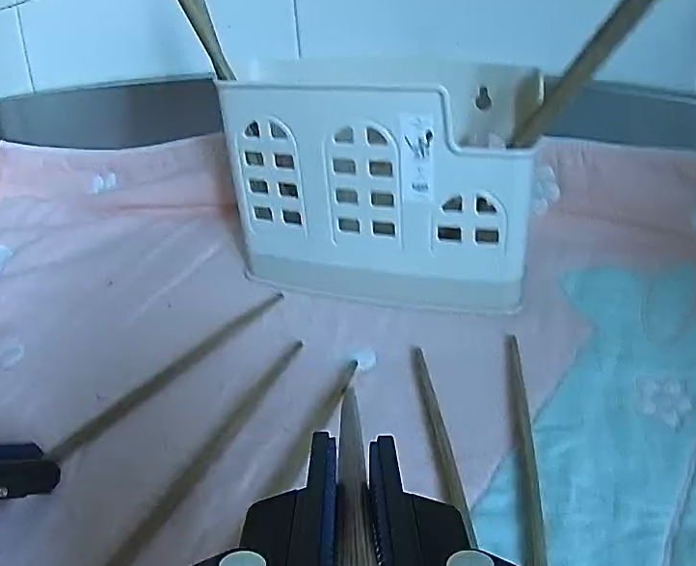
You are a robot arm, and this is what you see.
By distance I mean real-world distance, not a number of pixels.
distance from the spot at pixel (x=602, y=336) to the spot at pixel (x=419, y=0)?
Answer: 0.287 meters.
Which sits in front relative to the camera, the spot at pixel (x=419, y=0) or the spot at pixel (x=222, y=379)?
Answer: The spot at pixel (x=222, y=379).
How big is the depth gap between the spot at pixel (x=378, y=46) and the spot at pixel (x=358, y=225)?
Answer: 0.099 meters.
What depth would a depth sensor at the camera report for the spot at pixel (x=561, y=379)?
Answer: 0.305 meters.
